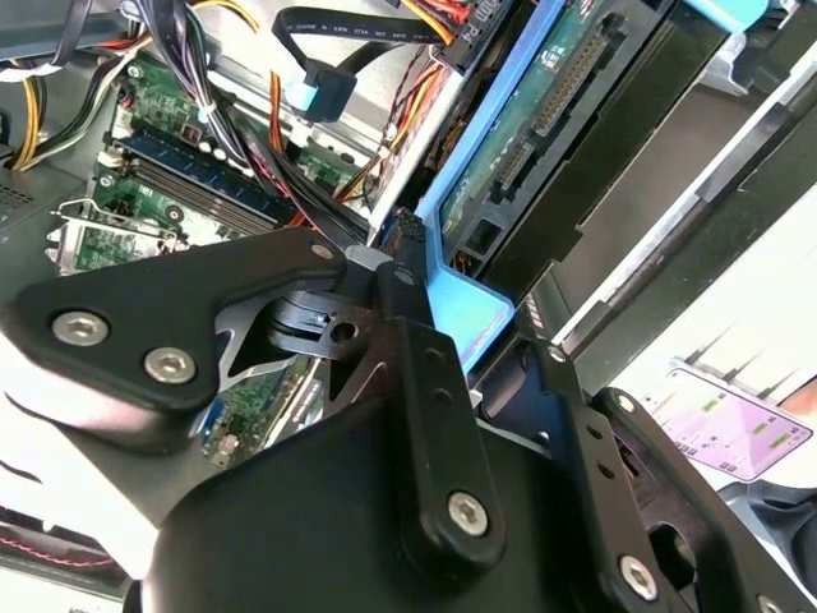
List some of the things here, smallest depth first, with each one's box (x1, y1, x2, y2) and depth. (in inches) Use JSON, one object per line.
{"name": "multicolored wire bundle", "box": [10, 0, 470, 248], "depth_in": 8.0}
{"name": "green motherboard", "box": [49, 57, 357, 467], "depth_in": 12.1}

